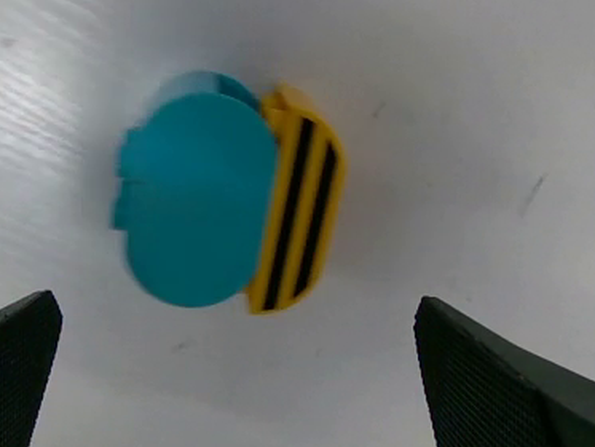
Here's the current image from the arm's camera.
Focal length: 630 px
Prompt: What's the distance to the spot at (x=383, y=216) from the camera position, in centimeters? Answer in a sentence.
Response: From the viewpoint of this photo, the spot at (x=383, y=216) is 21.3 centimeters away.

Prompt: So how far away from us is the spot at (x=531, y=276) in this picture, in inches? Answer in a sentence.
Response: Along the camera's viewing axis, the spot at (x=531, y=276) is 9.1 inches out.

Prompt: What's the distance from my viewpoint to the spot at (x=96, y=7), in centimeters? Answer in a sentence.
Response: The spot at (x=96, y=7) has a depth from the camera of 17.5 centimeters.

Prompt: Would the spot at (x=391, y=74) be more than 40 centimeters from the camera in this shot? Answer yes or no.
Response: No

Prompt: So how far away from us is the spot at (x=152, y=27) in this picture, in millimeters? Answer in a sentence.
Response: The spot at (x=152, y=27) sits 179 millimeters from the camera.

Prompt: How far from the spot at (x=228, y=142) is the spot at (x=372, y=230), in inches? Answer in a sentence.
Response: The distance of the spot at (x=372, y=230) from the spot at (x=228, y=142) is about 2.8 inches.

